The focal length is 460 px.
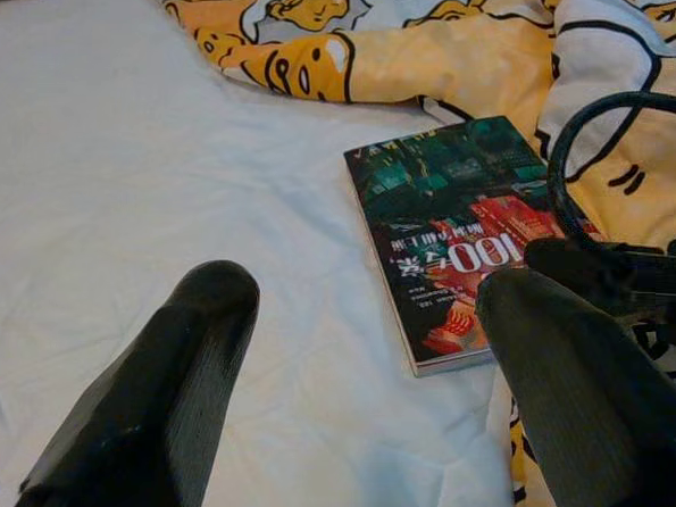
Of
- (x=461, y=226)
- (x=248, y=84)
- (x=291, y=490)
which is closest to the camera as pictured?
(x=291, y=490)

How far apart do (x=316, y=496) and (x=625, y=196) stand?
26.8cm

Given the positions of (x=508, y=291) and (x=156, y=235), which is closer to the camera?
(x=508, y=291)

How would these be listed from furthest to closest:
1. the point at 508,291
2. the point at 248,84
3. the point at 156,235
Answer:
the point at 248,84, the point at 156,235, the point at 508,291

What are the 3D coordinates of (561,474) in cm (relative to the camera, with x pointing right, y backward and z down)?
(3.6, -7.4, 3.5)

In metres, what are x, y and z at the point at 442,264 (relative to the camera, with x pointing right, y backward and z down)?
(0.067, -0.296, 0.007)

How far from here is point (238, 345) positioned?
92mm

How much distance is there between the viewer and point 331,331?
11.35 inches

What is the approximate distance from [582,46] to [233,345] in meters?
0.353

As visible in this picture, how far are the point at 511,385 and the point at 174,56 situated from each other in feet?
1.974

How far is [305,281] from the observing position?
31.5cm

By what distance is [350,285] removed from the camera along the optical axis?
30.8cm

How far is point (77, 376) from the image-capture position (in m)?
0.290

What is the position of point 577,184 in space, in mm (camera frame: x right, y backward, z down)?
(168, -325, -48)

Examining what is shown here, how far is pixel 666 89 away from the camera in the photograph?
0.302 m

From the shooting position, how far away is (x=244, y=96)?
0.484 metres

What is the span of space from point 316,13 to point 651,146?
0.419 m

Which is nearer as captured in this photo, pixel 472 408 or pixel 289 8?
pixel 472 408

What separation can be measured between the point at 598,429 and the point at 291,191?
33.0 centimetres

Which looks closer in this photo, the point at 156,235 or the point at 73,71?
the point at 156,235

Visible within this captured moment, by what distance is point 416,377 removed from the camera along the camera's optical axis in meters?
0.264

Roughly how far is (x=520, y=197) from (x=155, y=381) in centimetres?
30.6

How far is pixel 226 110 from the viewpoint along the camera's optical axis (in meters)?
0.471
